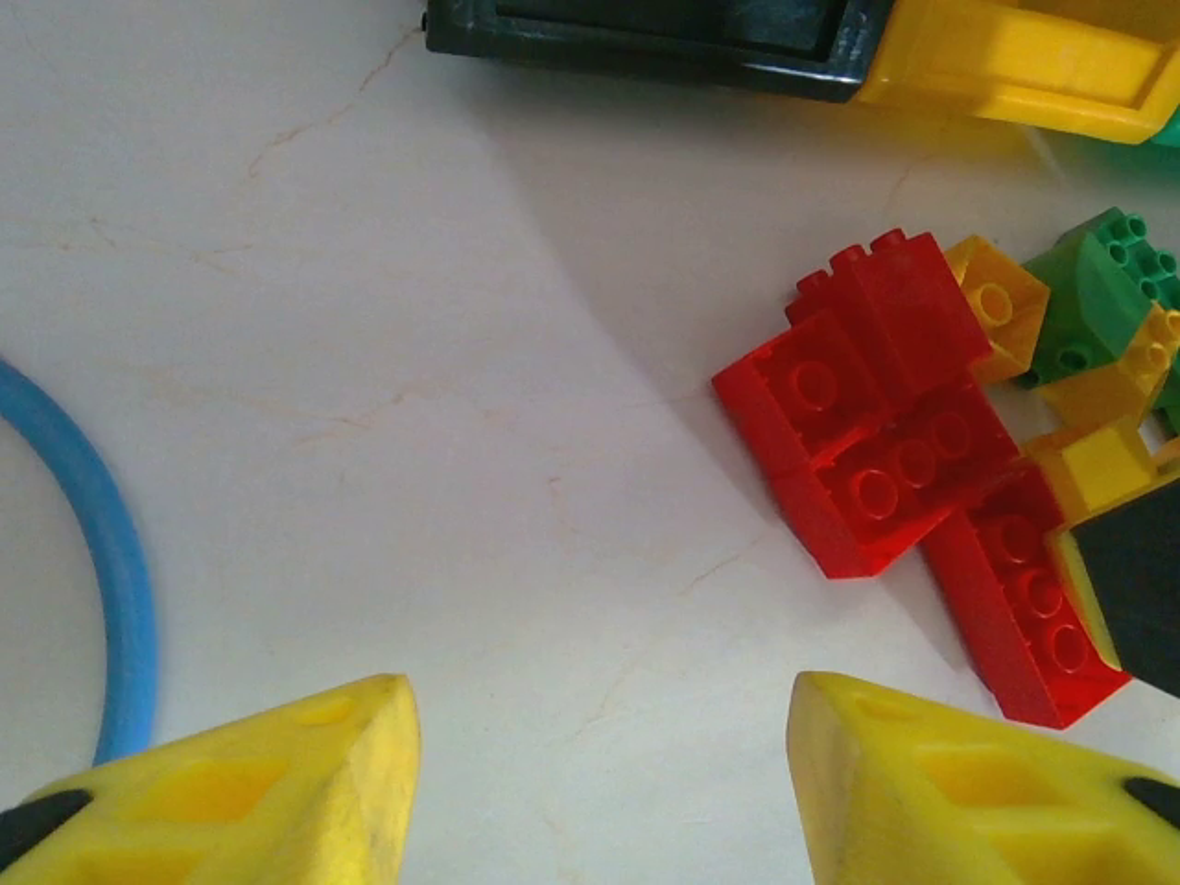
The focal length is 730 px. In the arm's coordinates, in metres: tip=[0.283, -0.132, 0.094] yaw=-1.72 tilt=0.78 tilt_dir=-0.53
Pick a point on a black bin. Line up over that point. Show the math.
Black bin: pixel (648, 39)
Going straight down, the gripper lands at: (487, 680)
Error right in the image ≈ 0.029 m
Error up in the image ≈ 0.152 m
Image right, in the arm's axes = (cos(yaw), sin(yaw)) = (cos(-1.72), sin(-1.72)) = (-0.149, -0.989)
Image up, in the arm's axes = (-sin(yaw), cos(yaw)) = (0.989, -0.149)
Move = error right × image right + error up × image up = 0.029 × (-0.149, -0.989) + 0.152 × (0.989, -0.149) = (0.146, -0.051) m
Target = tip + move = (0.283, -0.132) + (0.146, -0.051) = (0.429, -0.183) m
Length of the move = √(0.146² + (-0.051)²) = 0.155 m
Already lined up (within 0.02 m)? 0.155 ≥ 0.02, so no
